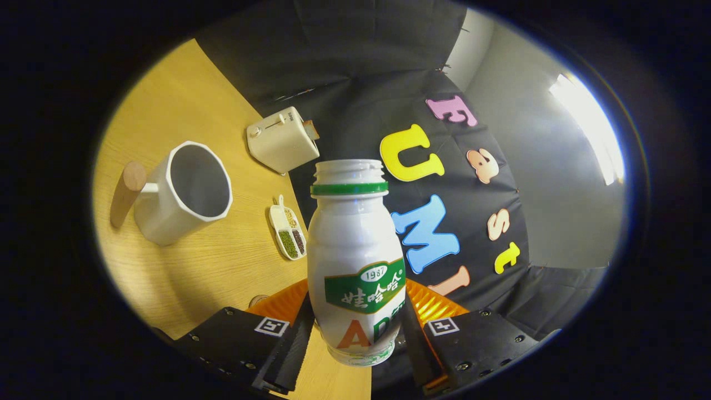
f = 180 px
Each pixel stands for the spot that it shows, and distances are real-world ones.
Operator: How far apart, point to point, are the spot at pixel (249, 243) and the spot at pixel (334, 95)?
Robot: roughly 1173 millimeters
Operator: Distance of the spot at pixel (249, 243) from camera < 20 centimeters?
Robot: no
